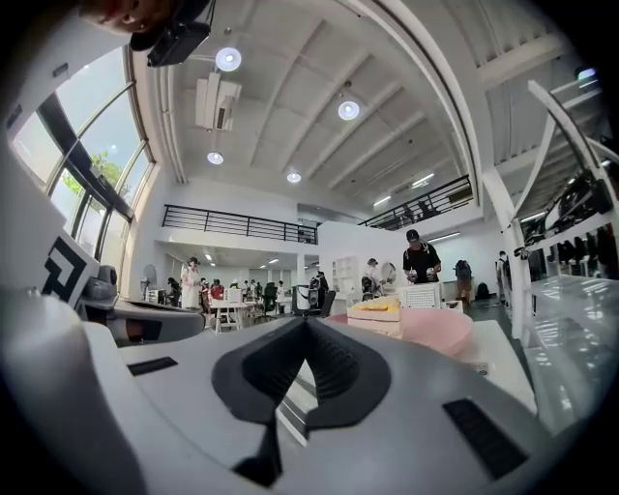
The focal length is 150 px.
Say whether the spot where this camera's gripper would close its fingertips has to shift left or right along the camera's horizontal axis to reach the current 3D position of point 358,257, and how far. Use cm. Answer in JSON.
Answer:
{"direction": "right", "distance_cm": 155.2}

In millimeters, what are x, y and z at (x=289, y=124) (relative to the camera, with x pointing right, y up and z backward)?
(-597, 3882, -3846)

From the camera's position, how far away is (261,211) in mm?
5384

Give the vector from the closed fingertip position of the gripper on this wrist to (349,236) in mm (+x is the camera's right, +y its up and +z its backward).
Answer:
(1394, 367, -4689)

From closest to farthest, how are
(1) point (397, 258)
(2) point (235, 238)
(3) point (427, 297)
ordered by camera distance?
(3) point (427, 297)
(1) point (397, 258)
(2) point (235, 238)

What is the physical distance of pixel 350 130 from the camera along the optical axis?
152.49 inches

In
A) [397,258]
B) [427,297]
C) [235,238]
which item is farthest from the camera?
[235,238]

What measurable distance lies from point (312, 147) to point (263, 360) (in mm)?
5854

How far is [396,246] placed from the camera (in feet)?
11.701

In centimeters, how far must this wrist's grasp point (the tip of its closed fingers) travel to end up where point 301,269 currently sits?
550.9

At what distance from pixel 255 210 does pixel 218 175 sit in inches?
80.61

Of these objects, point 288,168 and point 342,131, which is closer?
point 342,131

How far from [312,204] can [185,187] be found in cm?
513.9

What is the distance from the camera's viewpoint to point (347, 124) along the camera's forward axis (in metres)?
3.804

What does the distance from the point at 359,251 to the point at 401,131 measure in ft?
13.941

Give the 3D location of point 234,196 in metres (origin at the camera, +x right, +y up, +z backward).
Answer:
(-2.792, 1.854, -5.027)

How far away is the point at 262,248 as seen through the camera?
509.9 centimetres

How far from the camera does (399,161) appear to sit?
4.716 metres

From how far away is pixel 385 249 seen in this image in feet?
12.319

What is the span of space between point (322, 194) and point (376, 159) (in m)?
2.807

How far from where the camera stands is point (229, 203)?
487.5cm

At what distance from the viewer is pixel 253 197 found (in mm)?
5382

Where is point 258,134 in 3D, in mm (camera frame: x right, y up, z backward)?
(-1634, 3654, -3989)

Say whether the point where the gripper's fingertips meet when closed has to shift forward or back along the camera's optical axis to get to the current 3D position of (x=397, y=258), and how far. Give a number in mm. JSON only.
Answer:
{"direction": "forward", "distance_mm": 3345}

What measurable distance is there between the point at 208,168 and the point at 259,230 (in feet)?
10.593

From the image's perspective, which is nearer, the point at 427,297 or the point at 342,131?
the point at 427,297
